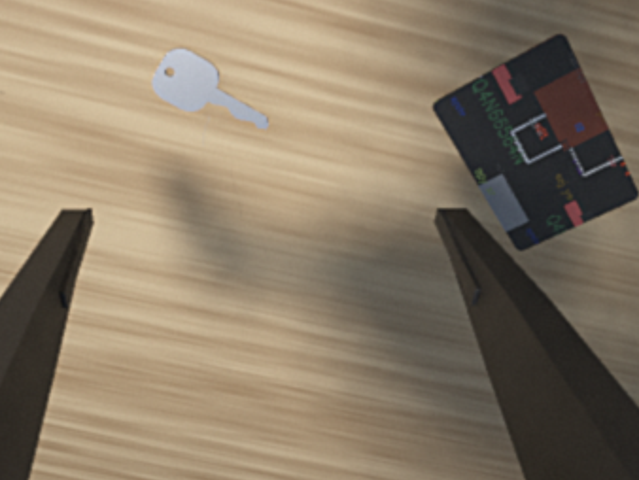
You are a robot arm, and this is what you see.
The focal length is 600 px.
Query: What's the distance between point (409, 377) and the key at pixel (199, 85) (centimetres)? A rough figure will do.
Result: Looks like 19 centimetres.
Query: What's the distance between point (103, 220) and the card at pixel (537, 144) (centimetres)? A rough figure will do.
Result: Looks like 19 centimetres.
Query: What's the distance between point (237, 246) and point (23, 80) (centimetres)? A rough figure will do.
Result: Looks like 12 centimetres.
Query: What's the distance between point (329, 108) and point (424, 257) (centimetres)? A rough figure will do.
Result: Looks like 9 centimetres.
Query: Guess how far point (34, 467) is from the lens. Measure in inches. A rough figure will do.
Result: 14 inches or so.
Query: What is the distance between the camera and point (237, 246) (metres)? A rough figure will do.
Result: 0.27 metres.
